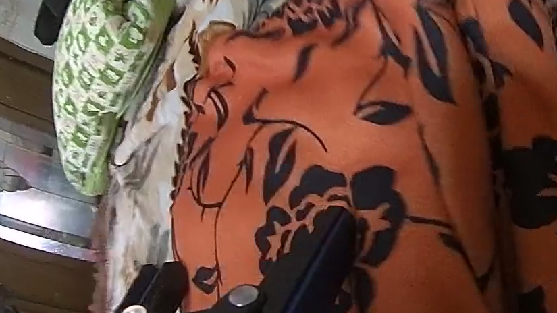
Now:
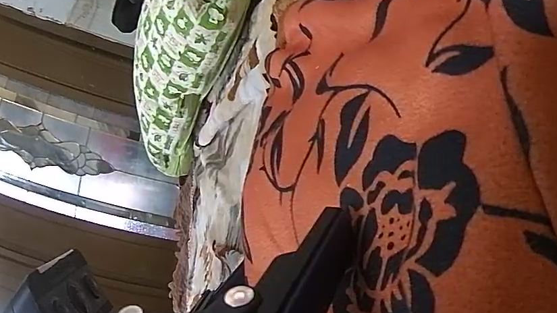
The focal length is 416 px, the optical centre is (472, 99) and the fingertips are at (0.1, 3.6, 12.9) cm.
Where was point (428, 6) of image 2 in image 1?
[349, 60]
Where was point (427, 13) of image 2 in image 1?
[348, 66]
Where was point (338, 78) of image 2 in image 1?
[264, 112]
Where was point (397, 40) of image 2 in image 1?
[321, 86]
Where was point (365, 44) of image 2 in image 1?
[288, 84]
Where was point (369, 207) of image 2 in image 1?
[299, 223]
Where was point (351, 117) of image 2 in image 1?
[278, 147]
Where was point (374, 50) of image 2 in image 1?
[299, 91]
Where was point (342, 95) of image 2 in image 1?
[270, 128]
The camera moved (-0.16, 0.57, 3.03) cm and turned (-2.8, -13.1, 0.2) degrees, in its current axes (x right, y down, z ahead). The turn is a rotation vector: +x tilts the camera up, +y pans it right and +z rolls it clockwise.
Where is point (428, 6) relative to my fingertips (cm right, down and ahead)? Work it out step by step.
In image 1: (349, 60)
Lens distortion: small
Corrected for the turn = (349, 60) rotated by (2.8, 13.1, -0.2) degrees = (447, 42)
Shift in y = 42 - 6 = 36 px
Pixels from centre = 42 - 99 = -57 px
Depth = (focal length * move down - pixels from centre * move ahead) / shift = (416 * 0.57 - (-57) * 3.03) / 36 = (237.12 - (-172.71)) / 36 = 409.83 / 36 = 11.4 cm
Right of the camera = (x - centre x) * depth / focal length = (428 - 472) * 11.4 / 416 = -1.2 cm
Down from the camera = (y - centre y) * depth / focal length = (6 - 99) * 11.4 / 416 = -2.5 cm
Offset = (right, down, depth) - fingertips = (-1.2, -2.5, 11.4) - (0.1, 3.6, 12.9) = (-1.3, -6.1, -1.5) cm
Between the fingers? no
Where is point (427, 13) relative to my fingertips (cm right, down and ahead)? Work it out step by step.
In image 1: (348, 66)
Lens distortion: small
Corrected for the turn = (348, 66) rotated by (2.8, 13.1, -0.2) degrees = (446, 47)
Shift in y = 47 - 13 = 34 px
Pixels from centre = 47 - 99 = -52 px
Depth = (focal length * move down - pixels from centre * move ahead) / shift = (416 * 0.57 - (-52) * 3.03) / 34 = (237.12 - (-157.56)) / 34 = 394.68 / 34 = 11.6 cm
Right of the camera = (x - centre x) * depth / focal length = (427 - 472) * 11.6 / 416 = -1.3 cm
Down from the camera = (y - centre y) * depth / focal length = (13 - 99) * 11.6 / 416 = -2.4 cm
Offset = (right, down, depth) - fingertips = (-1.3, -2.4, 11.6) - (0.1, 3.6, 12.9) = (-1.4, -6.0, -1.3) cm
Between the fingers? no
